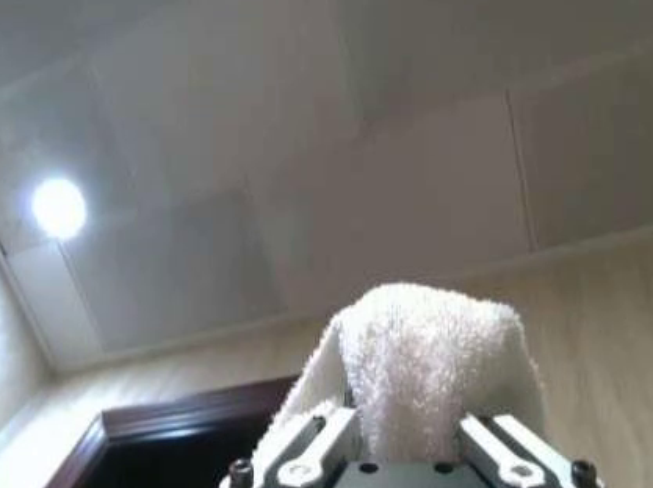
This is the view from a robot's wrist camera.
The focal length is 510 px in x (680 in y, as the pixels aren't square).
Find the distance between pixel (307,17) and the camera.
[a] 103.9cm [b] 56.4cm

a

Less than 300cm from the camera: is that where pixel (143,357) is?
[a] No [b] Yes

b

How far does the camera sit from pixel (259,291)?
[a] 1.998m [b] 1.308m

b

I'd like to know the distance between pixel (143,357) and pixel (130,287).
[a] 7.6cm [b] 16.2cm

b

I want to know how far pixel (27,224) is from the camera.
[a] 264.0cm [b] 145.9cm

b

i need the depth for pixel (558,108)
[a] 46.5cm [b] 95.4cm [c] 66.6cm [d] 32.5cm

b

